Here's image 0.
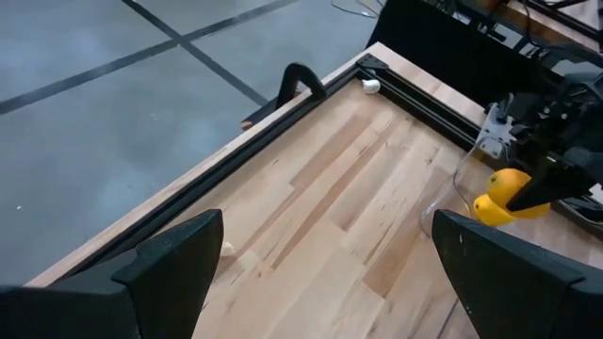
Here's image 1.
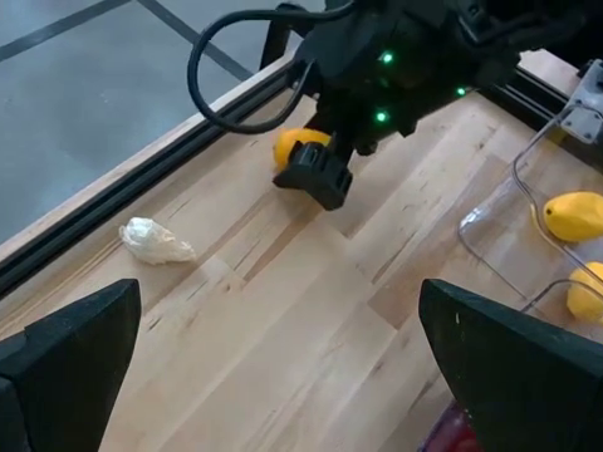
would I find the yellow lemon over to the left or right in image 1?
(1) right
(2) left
(1) right
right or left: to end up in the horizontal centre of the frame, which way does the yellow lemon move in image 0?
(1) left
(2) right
(1) left
